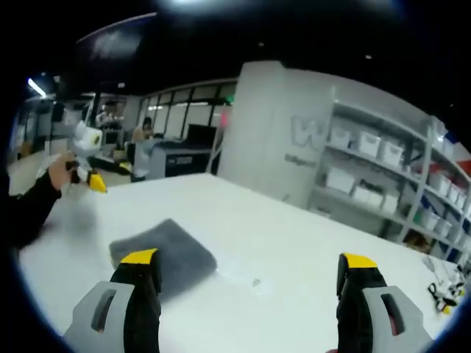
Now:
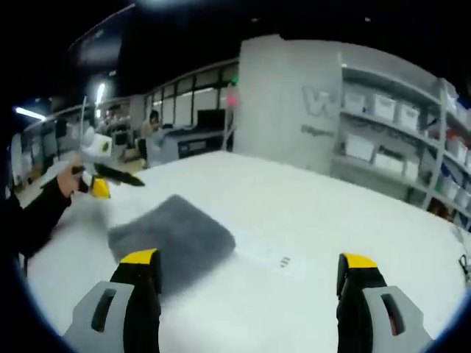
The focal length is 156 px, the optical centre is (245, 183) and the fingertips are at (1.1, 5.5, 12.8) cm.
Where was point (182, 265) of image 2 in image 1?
[175, 278]
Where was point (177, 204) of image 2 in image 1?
[170, 226]
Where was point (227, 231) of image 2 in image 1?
[210, 254]
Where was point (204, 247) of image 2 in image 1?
[191, 265]
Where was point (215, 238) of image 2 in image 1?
[200, 259]
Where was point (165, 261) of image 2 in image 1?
[163, 264]
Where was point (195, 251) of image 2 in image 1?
[183, 267]
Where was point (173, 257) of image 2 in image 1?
[167, 271]
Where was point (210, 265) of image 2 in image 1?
[195, 281]
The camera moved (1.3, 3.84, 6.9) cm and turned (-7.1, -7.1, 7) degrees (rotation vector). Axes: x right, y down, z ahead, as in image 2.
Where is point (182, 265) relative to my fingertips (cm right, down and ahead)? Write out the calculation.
In image 1: (175, 278)
Lens distortion: too large to triangulate
Depth ≈ 18.9 cm
Right of the camera ≈ -9.1 cm
Down from the camera ≈ 11.8 cm
Offset = (right, down, depth) − fingertips = (-9.1, 11.8, 18.9) − (1.1, 5.5, 12.8) = (-10.2, 6.3, 6.1) cm
Would closing now pinch that exact spot? no
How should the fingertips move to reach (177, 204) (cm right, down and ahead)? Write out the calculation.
In image 1: (170, 226)
Lens distortion: too large to triangulate
Depth ≈ 29.3 cm
Right of the camera ≈ -13.8 cm
Down from the camera ≈ 4.2 cm
Offset = (right, down, depth) − fingertips = (-13.8, 4.2, 29.3) − (1.1, 5.5, 12.8) = (-14.9, -1.3, 16.5) cm
Would closing now pinch that exact spot? no
